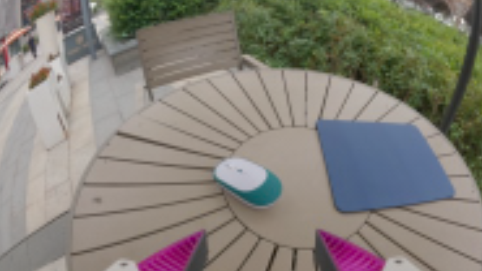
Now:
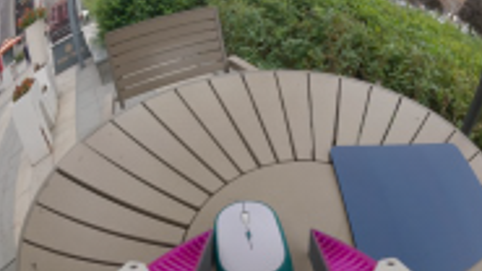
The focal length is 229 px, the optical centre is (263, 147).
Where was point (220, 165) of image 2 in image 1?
[246, 127]
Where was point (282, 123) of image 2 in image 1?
[286, 105]
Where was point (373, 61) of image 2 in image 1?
[372, 61]
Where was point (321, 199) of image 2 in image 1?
[308, 147]
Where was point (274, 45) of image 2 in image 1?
[282, 44]
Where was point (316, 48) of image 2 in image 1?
[320, 48]
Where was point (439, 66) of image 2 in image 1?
[430, 68]
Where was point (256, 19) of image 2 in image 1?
[265, 19]
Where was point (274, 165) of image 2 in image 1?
[279, 129]
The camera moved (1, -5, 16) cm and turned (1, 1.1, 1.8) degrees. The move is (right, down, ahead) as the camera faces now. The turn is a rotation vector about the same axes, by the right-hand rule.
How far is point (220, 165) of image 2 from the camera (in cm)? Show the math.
In image 1: (246, 127)
Lens distortion: small
With the camera's turn undone = (246, 127) rotated by (-1, -1.1, -1.8) degrees = (241, 132)
Parallax in y = 132 - 165 = -33 px
Pixels from centre = 132 - 147 = -15 px
Depth = (focal length * move down - pixels from centre * move ahead) / parallax = (229 * (-5) - (-15) * 16) / (-33) = (-1145 - (-240)) / (-33) = -905 / (-33) = 27.4 cm
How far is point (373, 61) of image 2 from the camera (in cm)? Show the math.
In image 1: (372, 61)
Lens distortion: too large to triangulate
Depth ≈ 140.3 cm
